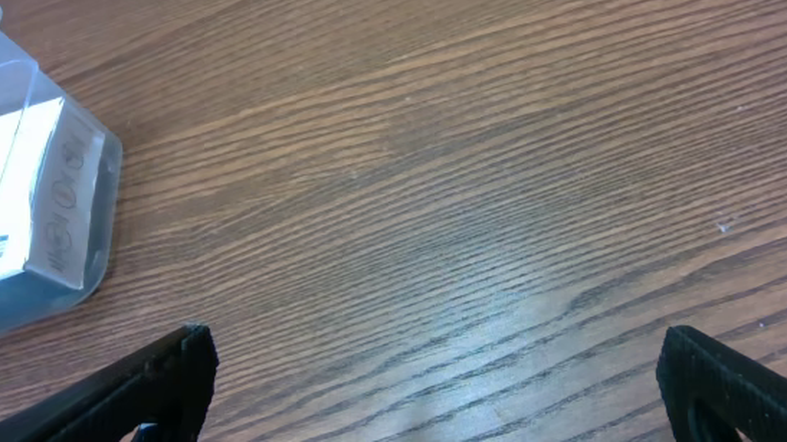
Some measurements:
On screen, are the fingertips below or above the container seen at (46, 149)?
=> Below
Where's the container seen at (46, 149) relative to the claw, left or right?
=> Left
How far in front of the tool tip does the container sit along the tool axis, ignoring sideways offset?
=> About 5.6 inches
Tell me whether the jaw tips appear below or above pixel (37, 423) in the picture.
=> Above
